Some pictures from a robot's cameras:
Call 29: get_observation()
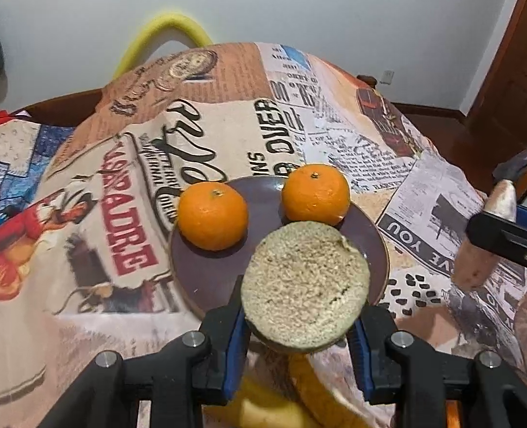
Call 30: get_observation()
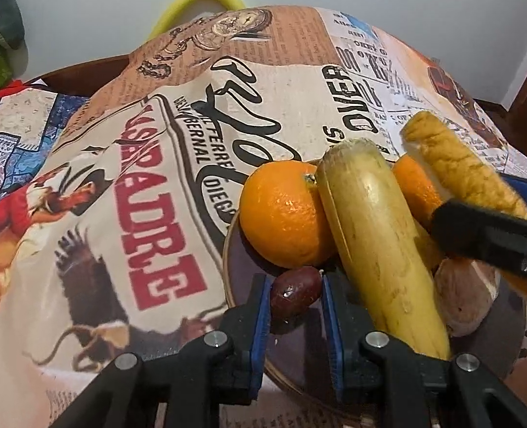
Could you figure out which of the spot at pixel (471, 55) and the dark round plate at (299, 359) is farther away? The spot at pixel (471, 55).
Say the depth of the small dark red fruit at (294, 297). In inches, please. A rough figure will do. Approx. 5 inches.
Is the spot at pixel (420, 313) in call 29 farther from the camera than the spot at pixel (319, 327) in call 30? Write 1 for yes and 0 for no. 1
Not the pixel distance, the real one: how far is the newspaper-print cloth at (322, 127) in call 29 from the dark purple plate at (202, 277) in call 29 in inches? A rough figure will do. Approx. 13 inches.
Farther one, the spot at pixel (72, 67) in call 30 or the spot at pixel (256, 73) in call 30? The spot at pixel (72, 67) in call 30.
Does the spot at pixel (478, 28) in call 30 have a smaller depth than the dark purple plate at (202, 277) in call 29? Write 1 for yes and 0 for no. 0
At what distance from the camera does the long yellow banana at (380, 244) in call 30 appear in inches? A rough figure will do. Approx. 4 inches.
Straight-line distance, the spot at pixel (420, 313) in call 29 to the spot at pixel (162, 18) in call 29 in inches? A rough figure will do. Approx. 54 inches.
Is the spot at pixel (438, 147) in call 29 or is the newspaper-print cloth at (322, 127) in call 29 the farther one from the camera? The spot at pixel (438, 147) in call 29.
